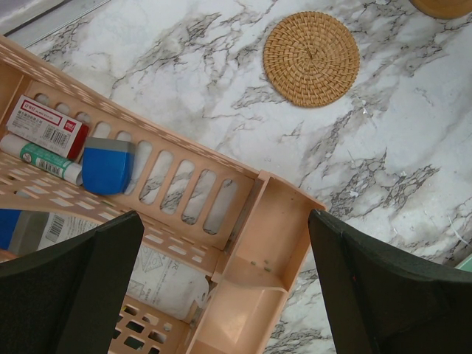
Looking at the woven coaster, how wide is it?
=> roughly 9.9 centimetres
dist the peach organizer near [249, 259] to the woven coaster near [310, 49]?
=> roughly 22.3 centimetres
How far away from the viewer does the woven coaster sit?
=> roughly 29.5 centimetres
